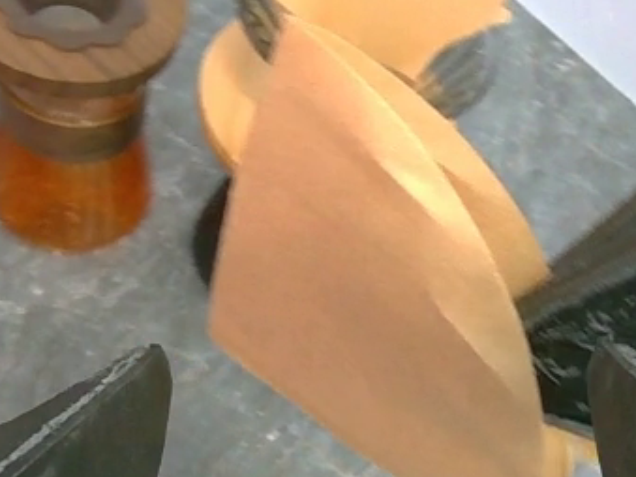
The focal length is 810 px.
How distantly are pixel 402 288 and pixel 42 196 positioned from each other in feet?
0.97

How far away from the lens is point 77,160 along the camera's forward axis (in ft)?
1.30

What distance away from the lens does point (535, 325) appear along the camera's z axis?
0.568 ft

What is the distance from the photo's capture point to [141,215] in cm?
47.2

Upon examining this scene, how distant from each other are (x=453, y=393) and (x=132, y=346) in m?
0.29

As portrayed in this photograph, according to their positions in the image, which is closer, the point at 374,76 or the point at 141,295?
the point at 374,76

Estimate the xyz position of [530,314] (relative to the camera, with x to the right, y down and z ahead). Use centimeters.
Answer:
(4.7, 1.7, 17.4)

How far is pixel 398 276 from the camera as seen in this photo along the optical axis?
17.3 centimetres

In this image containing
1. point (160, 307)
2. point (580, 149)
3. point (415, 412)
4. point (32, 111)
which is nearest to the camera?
point (415, 412)

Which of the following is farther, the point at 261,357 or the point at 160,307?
the point at 160,307

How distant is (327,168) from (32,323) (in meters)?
0.31

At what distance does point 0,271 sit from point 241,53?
0.18 metres

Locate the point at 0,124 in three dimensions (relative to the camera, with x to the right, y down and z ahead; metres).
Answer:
(-0.148, -0.053, 0.398)

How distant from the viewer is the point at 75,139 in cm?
38.4

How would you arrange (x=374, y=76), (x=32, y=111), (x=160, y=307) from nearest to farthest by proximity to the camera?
(x=374, y=76) < (x=32, y=111) < (x=160, y=307)

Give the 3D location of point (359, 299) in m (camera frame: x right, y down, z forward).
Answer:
(0.010, 0.014, 0.183)

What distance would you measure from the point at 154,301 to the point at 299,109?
30.7 centimetres

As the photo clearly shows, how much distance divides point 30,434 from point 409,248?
0.288 feet

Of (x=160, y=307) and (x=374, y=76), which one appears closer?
(x=374, y=76)

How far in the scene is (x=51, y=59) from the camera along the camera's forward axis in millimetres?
343

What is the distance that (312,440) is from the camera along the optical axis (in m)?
0.44

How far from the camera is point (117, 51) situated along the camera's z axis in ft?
1.16

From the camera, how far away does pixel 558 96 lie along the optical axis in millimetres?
633
